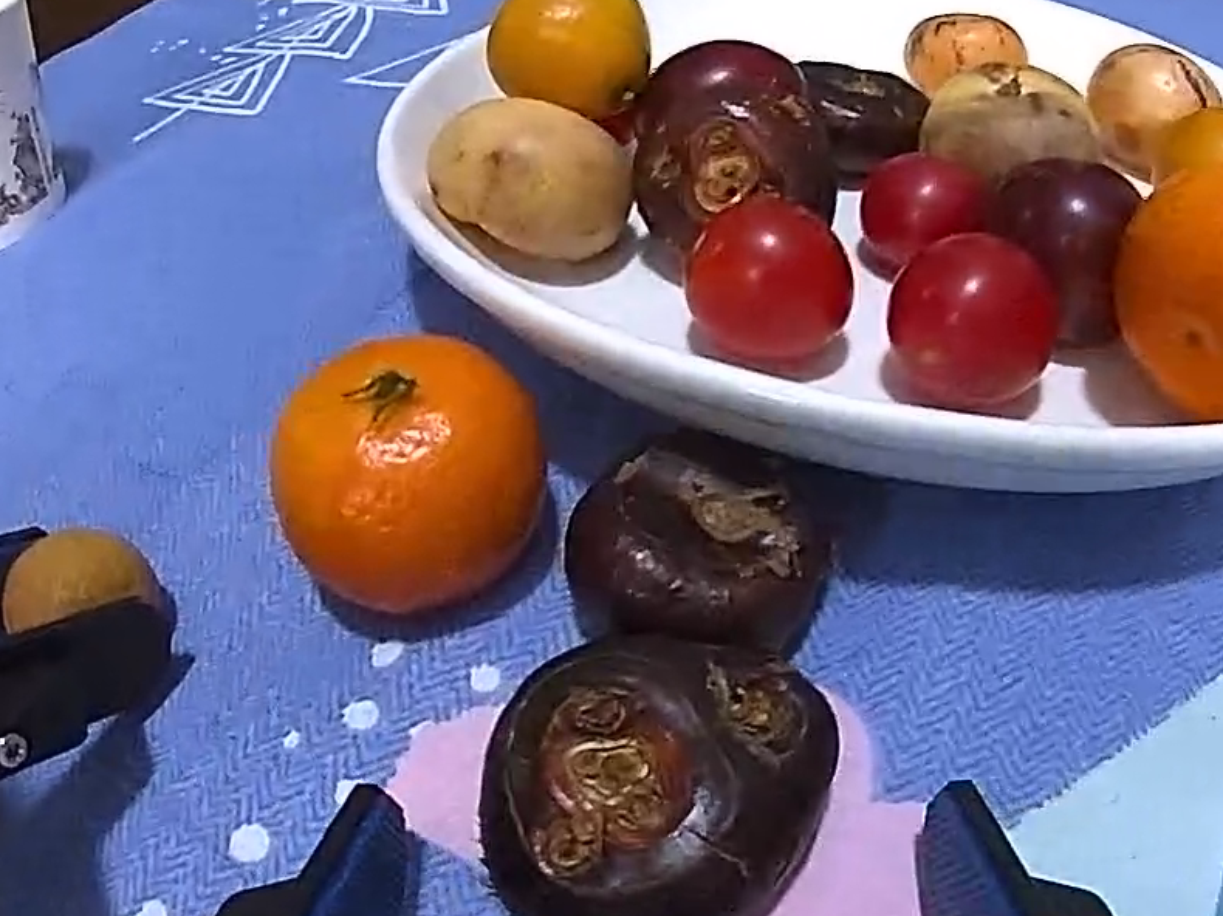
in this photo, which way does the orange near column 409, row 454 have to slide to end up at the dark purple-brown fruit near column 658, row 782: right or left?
right
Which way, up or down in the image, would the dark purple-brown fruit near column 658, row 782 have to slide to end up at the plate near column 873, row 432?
up
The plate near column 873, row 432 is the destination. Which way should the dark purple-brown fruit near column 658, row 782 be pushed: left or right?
right
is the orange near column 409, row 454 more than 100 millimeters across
nope
